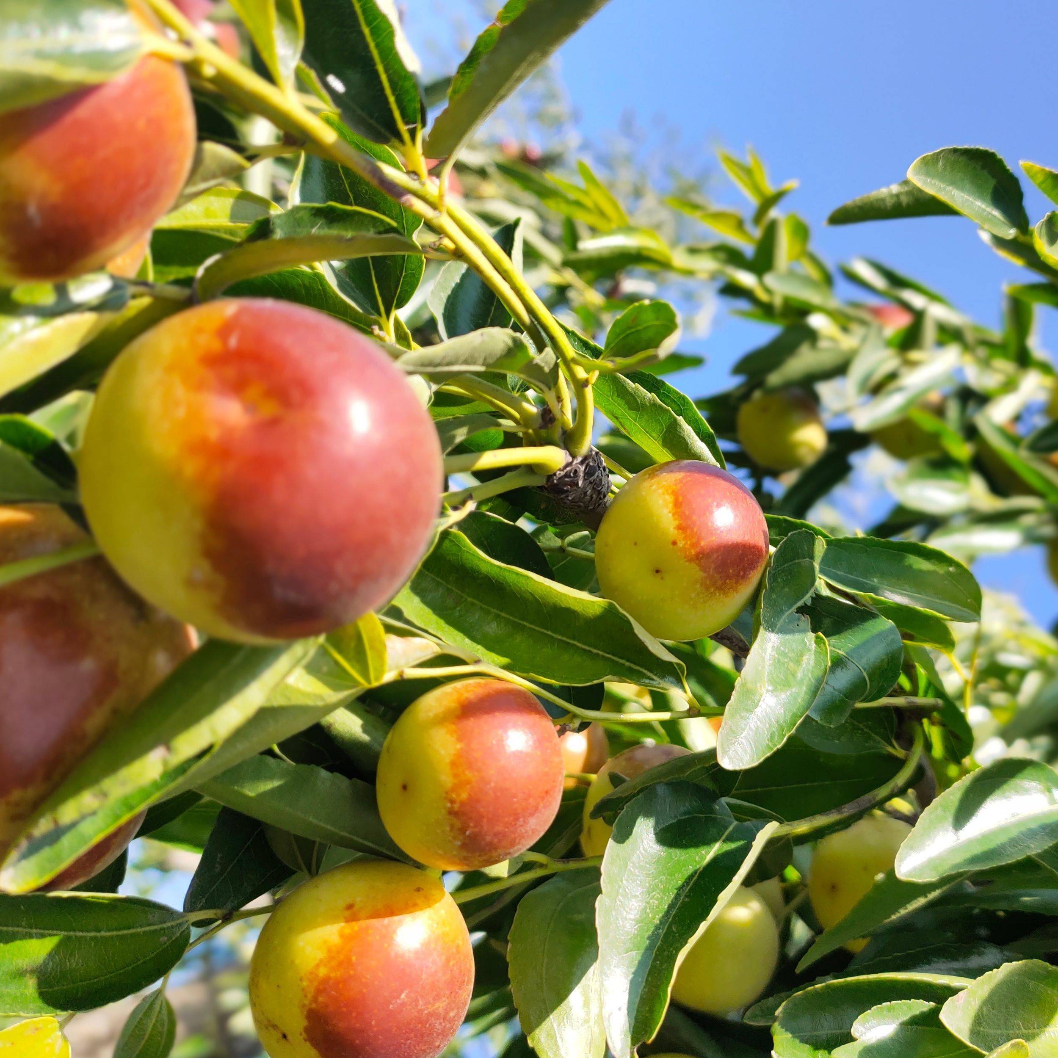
The real width of the yellow-green jujube at (681, 549) is roughly 25 mm.
Measured point to point, the green leaf at (151, 752) and the yellow-green jujube at (681, 549) are 81 mm apart.
From the lens, the green leaf at (151, 752) is about 137 mm away.
